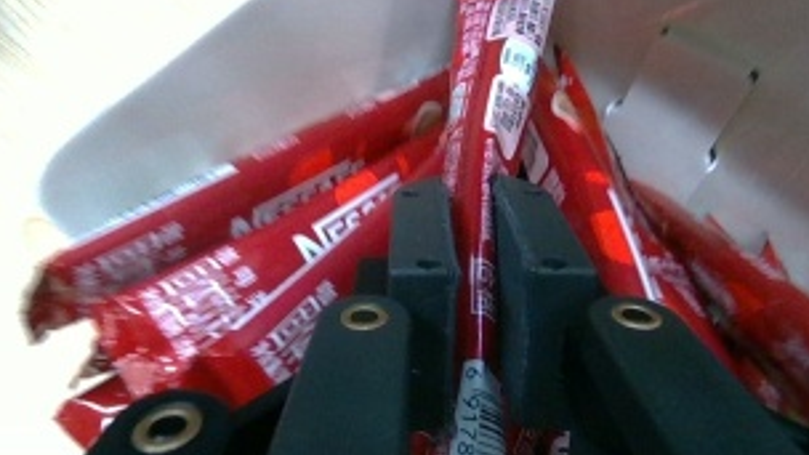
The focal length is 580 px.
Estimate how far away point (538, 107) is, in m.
0.12
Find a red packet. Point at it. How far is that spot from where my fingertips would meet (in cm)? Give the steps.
Where the fingertips would meet: at (454, 246), depth ≈ 11.2 cm
Red packet: at (275, 179), depth ≈ 12.1 cm
Forward = object depth − fingertip depth = 12.1 − 11.2 = 0.9 cm
Right of the fingertips ≈ -3.7 cm
Down from the fingertips ≈ -1.3 cm
Total distance = √(forward² + right² + down²) = √(0.9² + (-3.7)² + (-1.3)²) = 4.0 cm
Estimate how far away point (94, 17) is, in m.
0.27
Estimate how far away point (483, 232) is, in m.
0.10
